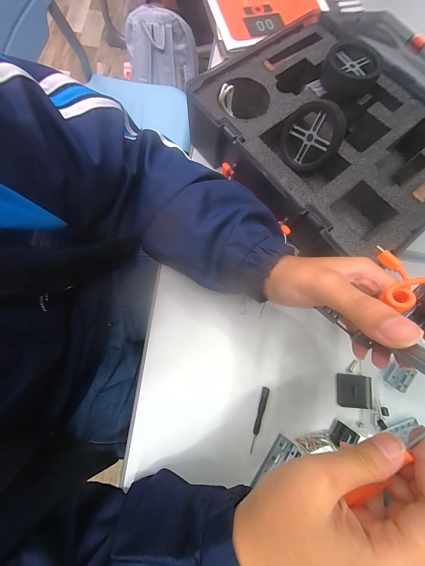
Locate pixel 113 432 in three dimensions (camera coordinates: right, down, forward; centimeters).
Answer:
(-17.6, 26.5, 36.6)

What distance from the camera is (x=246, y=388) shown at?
251 millimetres

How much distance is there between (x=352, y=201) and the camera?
25.5 centimetres

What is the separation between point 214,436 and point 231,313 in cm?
14.3

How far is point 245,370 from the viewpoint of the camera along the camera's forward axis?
0.26 meters

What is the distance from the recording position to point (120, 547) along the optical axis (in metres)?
0.16

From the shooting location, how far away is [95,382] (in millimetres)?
361

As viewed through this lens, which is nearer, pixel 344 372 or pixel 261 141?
pixel 261 141

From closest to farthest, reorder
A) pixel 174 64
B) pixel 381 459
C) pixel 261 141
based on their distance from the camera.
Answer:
pixel 381 459, pixel 261 141, pixel 174 64

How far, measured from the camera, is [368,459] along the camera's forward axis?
0.13 metres

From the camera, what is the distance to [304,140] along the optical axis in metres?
0.24

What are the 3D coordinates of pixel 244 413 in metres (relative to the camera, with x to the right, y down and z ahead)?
(0.038, 0.155, 0.246)

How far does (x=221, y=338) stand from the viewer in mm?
261

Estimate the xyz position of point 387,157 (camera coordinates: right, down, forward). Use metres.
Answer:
(0.240, -0.172, 0.284)

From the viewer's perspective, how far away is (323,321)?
275 millimetres

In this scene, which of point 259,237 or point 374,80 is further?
point 374,80

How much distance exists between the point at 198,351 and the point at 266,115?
0.971 ft

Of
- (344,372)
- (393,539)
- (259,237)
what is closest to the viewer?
(393,539)

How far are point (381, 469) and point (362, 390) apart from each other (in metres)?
0.15

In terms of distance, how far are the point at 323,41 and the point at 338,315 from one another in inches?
14.52

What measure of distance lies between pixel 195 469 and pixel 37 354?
0.704ft

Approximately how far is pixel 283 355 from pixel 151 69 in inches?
42.30

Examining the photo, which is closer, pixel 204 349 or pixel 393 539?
pixel 393 539
